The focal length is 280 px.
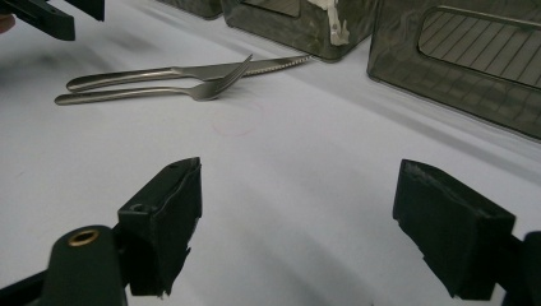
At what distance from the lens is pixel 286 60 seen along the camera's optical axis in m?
0.239

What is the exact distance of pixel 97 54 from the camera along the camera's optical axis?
308 mm

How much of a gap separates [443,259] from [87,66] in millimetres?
347

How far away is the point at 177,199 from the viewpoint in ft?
0.242

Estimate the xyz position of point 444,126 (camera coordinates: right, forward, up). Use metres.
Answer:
(0.111, 0.175, 0.016)

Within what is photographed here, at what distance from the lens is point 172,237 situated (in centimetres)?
7.1

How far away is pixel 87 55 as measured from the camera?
0.310 m

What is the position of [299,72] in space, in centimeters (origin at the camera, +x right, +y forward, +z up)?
(2.5, 23.4, 6.8)

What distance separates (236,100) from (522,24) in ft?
0.573

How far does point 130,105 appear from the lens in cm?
23.8

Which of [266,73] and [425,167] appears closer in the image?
[425,167]

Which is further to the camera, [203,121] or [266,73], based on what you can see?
[266,73]

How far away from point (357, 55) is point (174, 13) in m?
0.244

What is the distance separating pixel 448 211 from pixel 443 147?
0.361 feet

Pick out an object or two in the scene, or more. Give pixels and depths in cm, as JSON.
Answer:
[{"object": "knife", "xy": [192, 72], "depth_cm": 25.0}]

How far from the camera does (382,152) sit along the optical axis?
0.170 metres

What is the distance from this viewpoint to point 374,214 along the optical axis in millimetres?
145

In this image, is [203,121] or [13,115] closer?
[203,121]
